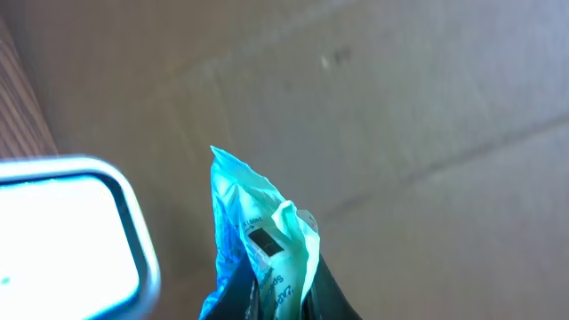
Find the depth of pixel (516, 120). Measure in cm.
about 17.7 centimetres
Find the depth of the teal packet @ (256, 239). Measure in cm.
about 7.6 centimetres
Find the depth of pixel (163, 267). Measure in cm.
about 22.7 centimetres
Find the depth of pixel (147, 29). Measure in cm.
about 22.9 centimetres
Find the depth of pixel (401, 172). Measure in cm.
about 19.2 centimetres
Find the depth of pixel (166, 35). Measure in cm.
about 22.6 centimetres
